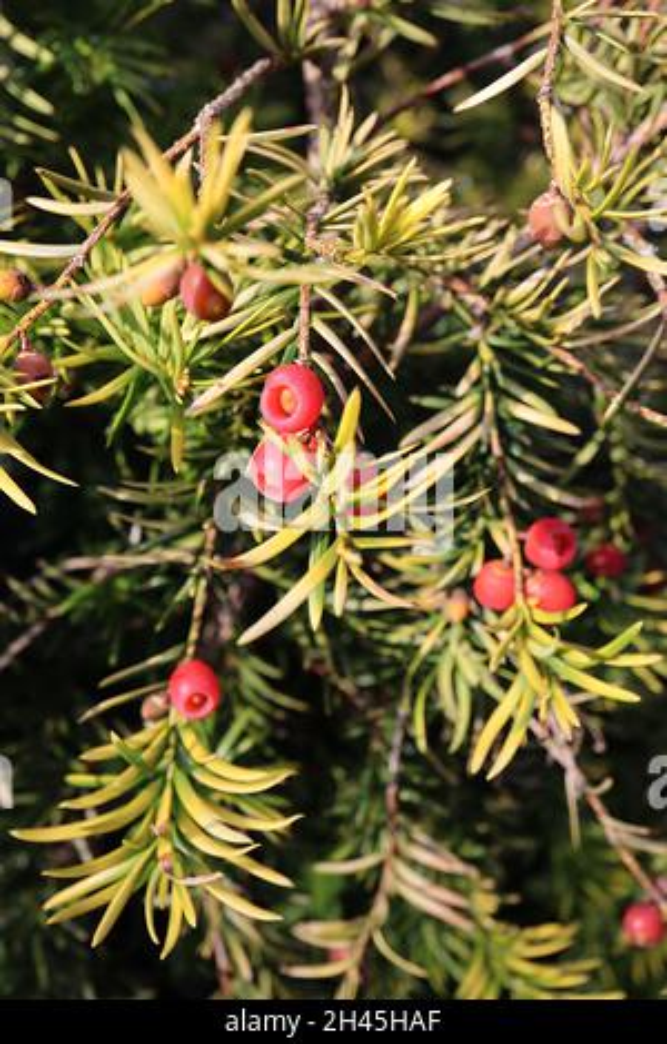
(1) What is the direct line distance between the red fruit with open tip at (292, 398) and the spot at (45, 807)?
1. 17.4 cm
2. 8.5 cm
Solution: 1.
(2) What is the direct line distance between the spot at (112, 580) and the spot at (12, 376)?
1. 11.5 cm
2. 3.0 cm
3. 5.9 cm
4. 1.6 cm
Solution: 1.
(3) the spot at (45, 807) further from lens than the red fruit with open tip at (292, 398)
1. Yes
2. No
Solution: 1.
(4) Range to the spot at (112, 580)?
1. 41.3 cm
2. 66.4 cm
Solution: 1.
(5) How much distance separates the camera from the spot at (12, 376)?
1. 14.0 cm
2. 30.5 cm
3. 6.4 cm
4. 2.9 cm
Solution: 2.
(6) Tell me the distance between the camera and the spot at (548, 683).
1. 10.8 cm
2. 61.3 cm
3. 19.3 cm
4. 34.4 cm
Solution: 4.
